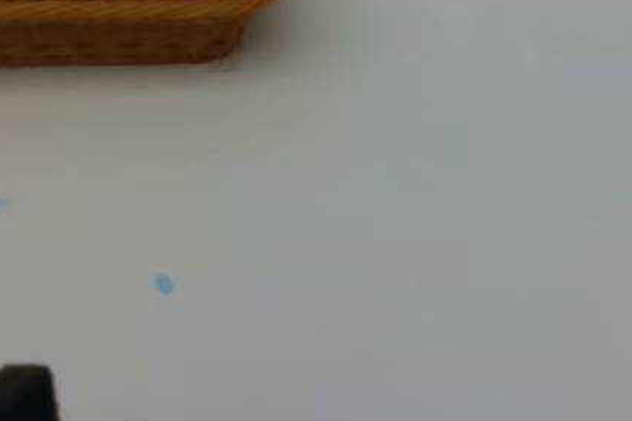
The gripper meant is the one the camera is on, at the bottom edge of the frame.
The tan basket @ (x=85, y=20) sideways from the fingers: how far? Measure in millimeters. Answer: Left 156 mm.
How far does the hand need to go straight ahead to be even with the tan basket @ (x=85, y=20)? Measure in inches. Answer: About 14.7 in.
